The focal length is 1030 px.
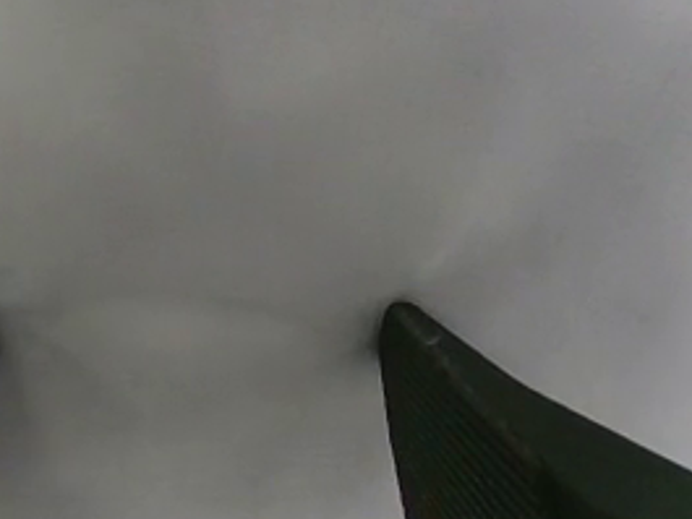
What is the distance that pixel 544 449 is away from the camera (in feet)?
0.315

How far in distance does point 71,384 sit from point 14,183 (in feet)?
0.113

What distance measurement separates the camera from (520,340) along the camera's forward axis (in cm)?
16.0

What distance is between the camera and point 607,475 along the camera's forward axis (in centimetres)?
9.1

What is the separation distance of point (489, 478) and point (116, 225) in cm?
6.4

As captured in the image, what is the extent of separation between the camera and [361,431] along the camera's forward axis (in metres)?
0.164

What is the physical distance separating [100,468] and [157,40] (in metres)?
0.071

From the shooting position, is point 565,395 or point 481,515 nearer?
point 481,515

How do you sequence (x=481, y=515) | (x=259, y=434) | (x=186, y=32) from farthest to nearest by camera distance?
(x=259, y=434) > (x=186, y=32) > (x=481, y=515)

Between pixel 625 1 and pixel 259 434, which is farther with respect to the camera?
pixel 259 434

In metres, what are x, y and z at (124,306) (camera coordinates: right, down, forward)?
(-0.032, 0.007, 0.146)

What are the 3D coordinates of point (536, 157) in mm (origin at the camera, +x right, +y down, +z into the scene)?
(26, -14, 144)

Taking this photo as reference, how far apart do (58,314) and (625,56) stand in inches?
3.35

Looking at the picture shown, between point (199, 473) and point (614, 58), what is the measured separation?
0.287 feet

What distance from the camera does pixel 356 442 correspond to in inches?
6.51

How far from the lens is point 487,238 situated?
0.150 m

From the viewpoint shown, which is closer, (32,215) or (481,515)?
(481,515)

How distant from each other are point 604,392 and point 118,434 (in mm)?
75

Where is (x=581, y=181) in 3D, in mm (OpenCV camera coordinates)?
(32, -11, 147)

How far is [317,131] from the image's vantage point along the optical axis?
0.137 meters

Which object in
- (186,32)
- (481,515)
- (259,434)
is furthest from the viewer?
(259,434)

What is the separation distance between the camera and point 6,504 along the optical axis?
6.33 inches

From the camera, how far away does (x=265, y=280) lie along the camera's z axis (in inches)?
5.81
